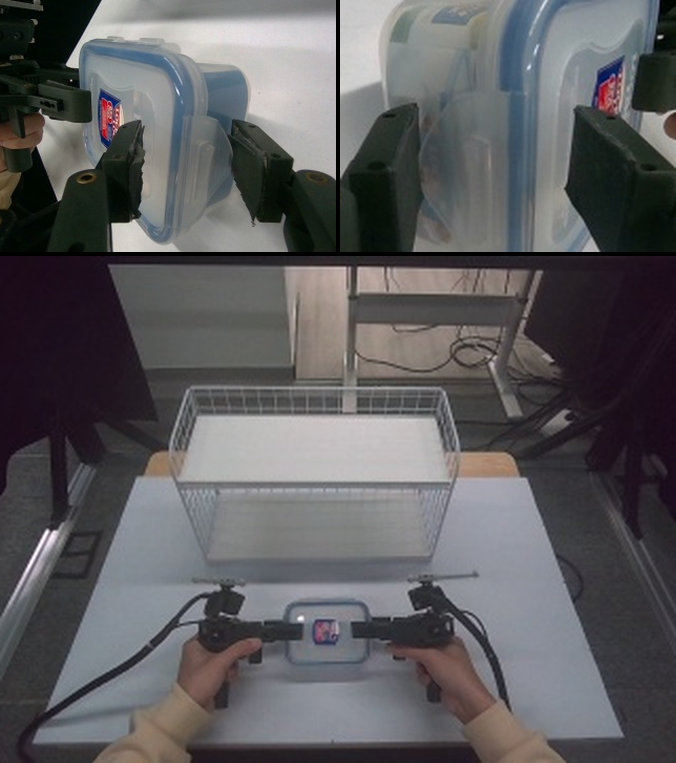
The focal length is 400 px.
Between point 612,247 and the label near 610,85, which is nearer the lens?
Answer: point 612,247
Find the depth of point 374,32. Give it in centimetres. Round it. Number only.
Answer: 15
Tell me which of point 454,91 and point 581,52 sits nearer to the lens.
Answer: point 454,91
